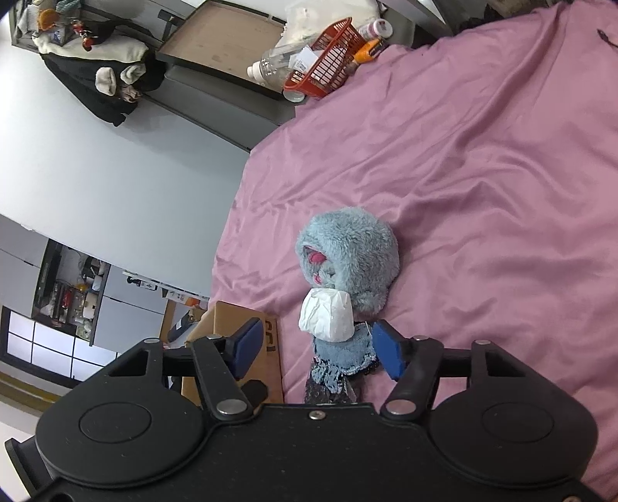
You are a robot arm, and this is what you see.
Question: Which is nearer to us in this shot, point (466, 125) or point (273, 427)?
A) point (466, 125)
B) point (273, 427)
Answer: B

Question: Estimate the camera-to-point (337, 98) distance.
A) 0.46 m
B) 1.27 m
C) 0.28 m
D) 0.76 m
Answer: A

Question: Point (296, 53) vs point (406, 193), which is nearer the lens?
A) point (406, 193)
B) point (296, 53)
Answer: A

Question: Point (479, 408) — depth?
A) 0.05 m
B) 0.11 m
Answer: A

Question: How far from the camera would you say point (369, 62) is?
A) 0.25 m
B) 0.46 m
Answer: B

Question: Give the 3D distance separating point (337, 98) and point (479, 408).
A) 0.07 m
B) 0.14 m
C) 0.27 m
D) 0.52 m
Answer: D

